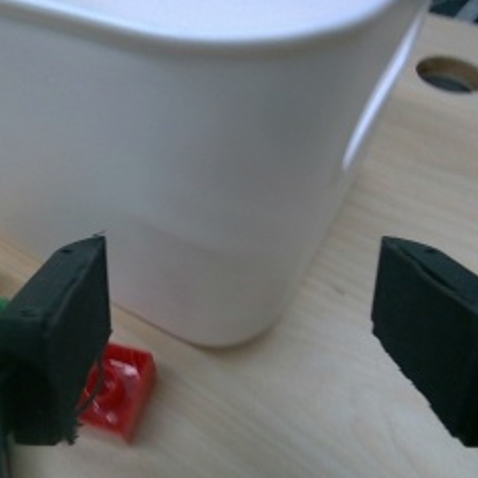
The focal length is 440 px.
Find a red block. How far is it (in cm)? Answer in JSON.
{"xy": [120, 402], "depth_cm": 16.6}
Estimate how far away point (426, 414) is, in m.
0.176
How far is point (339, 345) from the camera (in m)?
0.194
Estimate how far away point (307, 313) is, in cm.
20.4
